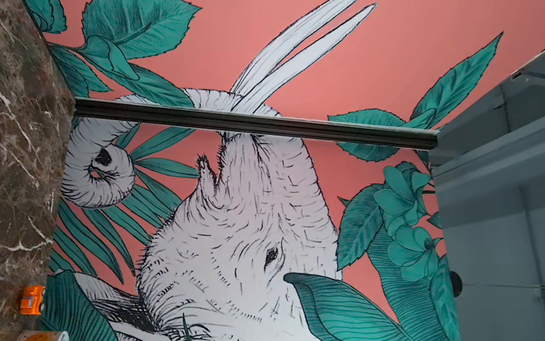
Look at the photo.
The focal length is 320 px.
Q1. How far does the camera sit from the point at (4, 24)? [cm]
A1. 39 cm.

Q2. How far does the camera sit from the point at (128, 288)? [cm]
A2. 64 cm.

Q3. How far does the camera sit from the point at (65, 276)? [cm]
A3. 61 cm.

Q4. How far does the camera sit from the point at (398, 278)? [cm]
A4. 83 cm.

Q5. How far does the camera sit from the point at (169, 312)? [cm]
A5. 65 cm.

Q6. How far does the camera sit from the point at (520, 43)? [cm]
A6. 72 cm.

